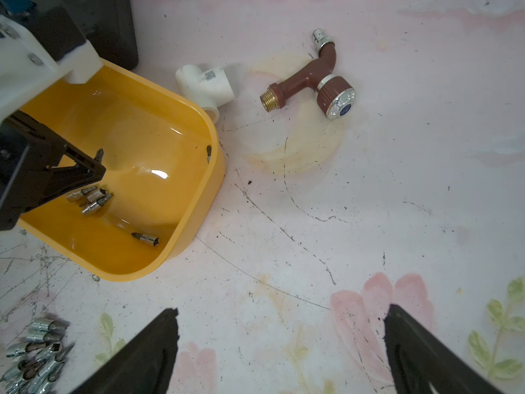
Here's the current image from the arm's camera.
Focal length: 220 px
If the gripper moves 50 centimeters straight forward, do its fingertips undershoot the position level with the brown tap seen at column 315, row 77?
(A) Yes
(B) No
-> B
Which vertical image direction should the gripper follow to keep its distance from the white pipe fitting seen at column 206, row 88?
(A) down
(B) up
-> A
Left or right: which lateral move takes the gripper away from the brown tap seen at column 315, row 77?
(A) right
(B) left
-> B
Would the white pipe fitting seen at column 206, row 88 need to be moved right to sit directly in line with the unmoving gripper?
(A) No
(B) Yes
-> B
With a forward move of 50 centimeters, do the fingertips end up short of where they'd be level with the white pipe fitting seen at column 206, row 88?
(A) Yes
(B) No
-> B
